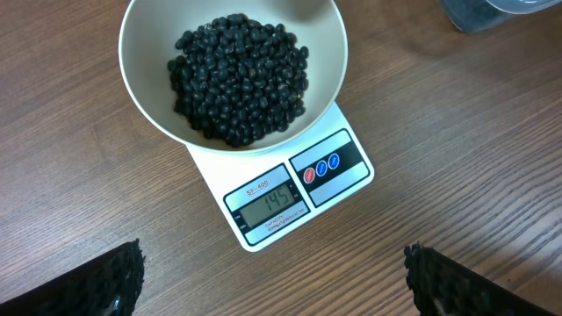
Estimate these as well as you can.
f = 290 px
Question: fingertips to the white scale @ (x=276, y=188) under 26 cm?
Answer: Yes.

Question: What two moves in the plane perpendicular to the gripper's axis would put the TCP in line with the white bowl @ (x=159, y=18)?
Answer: 10.2 cm left, 7.3 cm up.

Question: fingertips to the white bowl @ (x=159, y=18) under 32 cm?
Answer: Yes.

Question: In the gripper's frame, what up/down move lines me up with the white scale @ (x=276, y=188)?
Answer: 7.5 cm down.

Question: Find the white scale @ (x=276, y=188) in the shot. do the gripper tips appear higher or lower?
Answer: Lower.

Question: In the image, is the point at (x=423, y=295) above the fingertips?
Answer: No.

